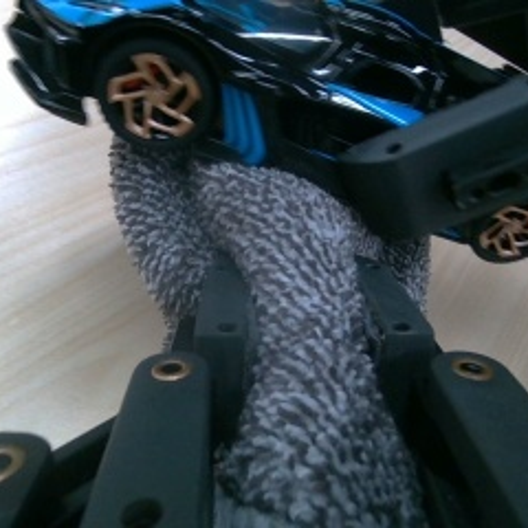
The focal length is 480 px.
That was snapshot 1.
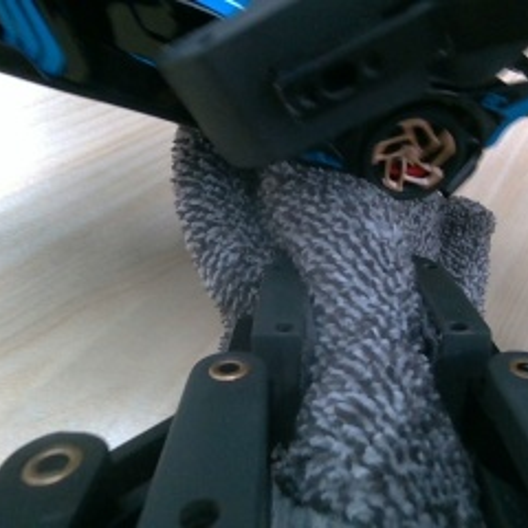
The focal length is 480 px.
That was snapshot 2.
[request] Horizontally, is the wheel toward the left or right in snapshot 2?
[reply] right
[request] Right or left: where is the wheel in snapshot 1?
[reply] left
